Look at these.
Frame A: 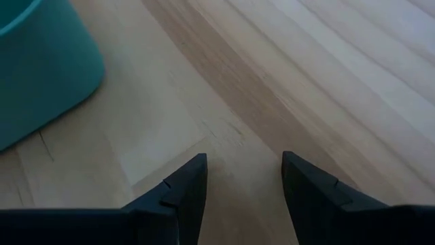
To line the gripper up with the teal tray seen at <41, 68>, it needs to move 9cm to the left.
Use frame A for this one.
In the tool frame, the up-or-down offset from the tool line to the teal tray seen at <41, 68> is 4cm up.
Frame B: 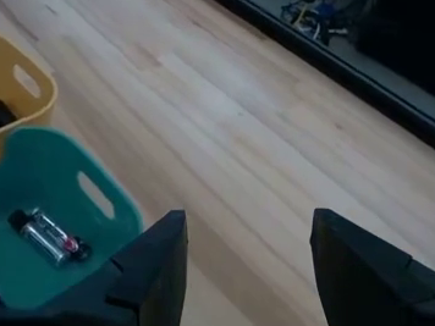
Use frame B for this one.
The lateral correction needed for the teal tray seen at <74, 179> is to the left.
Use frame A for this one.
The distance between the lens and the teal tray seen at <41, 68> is 10cm.
